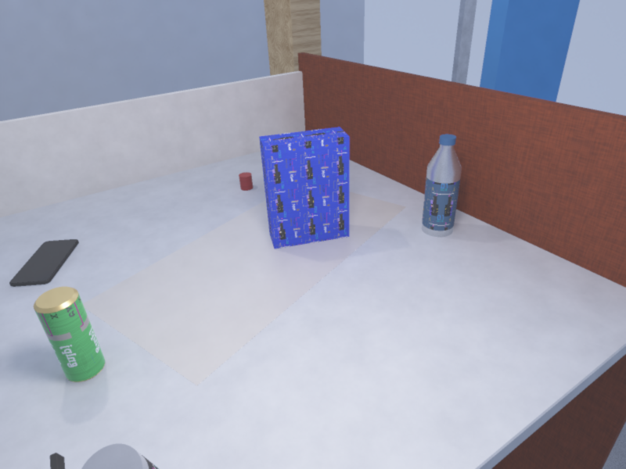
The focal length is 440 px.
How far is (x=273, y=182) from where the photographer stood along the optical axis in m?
0.83

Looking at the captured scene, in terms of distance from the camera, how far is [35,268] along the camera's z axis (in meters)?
0.86

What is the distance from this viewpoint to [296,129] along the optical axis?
144.4 cm

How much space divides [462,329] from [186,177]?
0.87 metres

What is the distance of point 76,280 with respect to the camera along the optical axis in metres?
0.84

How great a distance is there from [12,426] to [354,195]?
2.628 ft

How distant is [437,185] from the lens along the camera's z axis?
0.86 metres

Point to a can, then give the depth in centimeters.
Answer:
[70, 333], 57.6 centimeters

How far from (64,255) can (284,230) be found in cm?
45.2

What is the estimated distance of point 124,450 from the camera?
32.6cm

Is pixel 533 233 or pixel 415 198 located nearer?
pixel 533 233

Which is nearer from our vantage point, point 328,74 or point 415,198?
point 415,198

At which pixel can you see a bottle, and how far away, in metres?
(441,189), 0.860 metres

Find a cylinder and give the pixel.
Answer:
[246, 181]

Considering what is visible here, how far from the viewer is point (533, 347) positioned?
64.2 centimetres

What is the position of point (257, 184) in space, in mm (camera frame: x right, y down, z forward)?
(-147, -133, 1179)

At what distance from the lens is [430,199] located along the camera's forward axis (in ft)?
2.90

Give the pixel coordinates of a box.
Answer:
(307, 186)

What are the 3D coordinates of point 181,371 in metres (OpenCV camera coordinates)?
(-0.188, 0.196, 0.630)

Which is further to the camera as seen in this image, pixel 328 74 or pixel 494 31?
pixel 494 31

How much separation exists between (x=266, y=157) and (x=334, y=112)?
0.56 meters
